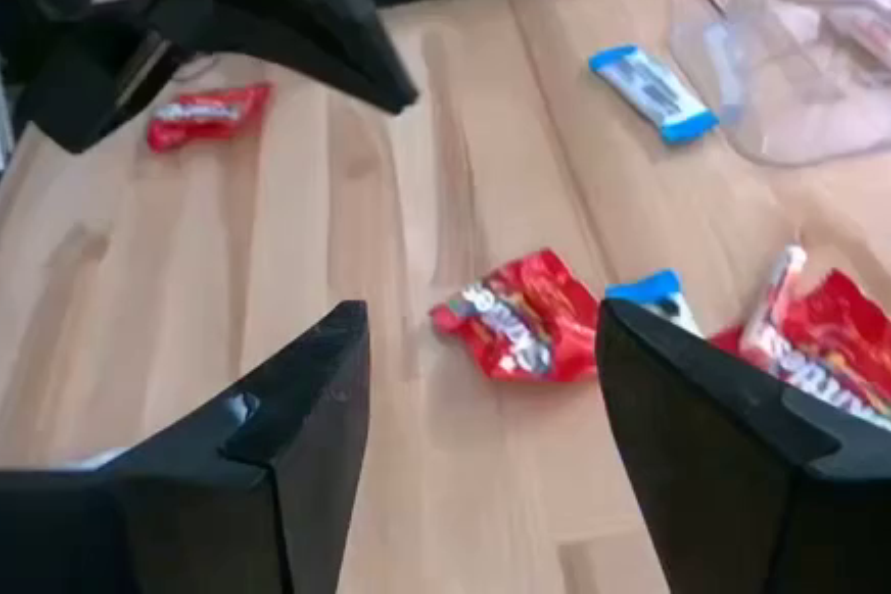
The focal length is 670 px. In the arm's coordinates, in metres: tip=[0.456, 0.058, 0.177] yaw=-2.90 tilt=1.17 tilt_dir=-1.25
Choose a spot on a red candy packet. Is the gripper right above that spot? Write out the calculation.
Red candy packet: pixel (520, 315)
Where the gripper would land: below the picture
Gap right in the picture ≈ -0.002 m
Gap up in the picture ≈ 0.123 m
Picture right, in the arm's axes = (cos(yaw), sin(yaw)) = (cos(-2.90), sin(-2.90)) = (-0.971, -0.239)
Picture up, in the arm's axes = (-sin(yaw), cos(yaw)) = (0.239, -0.971)
Move = gap right * picture right + gap up * picture up = -0.002 * (-0.971, -0.239) + 0.123 * (0.239, -0.971) = (0.031, -0.119) m
Goal = tip + move = (0.456, 0.058) + (0.031, -0.119) = (0.487, -0.061) m
Length of the move = sqrt(0.031^2 + (-0.119)^2) = 0.123 m
Lined up (within 0.02 m)? 0.123 >= 0.02, so no
